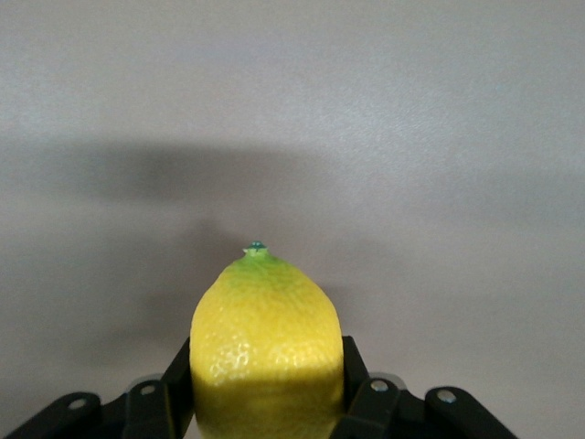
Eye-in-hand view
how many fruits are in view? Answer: one
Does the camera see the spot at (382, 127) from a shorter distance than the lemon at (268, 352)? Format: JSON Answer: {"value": false}
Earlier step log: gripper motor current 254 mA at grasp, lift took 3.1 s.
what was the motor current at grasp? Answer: 254 mA
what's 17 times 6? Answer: 102
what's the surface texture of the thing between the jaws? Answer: slightly bumpy, dimpled peel
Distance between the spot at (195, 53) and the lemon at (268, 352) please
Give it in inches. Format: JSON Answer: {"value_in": 6}
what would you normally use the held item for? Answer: juice, cooking or flavouring drinks
